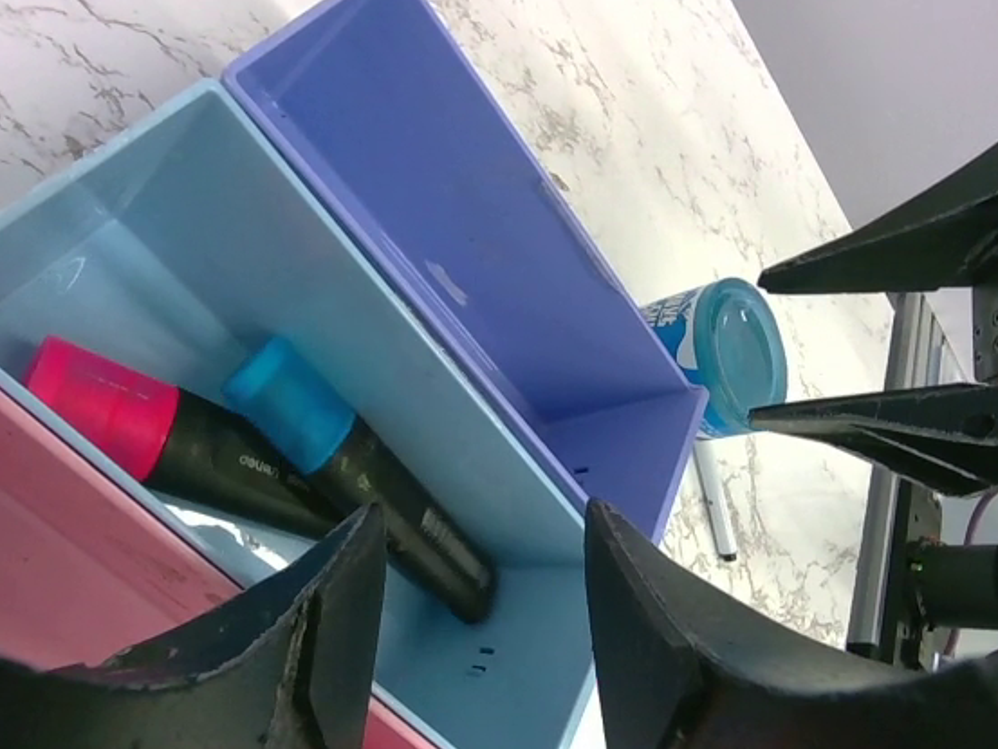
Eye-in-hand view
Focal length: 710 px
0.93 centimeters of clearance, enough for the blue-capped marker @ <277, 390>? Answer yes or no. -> No
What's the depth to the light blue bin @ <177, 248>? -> 19.0 centimeters
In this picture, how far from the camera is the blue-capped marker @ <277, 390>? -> 19.3 centimeters
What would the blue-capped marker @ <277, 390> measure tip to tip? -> 10.8 centimeters
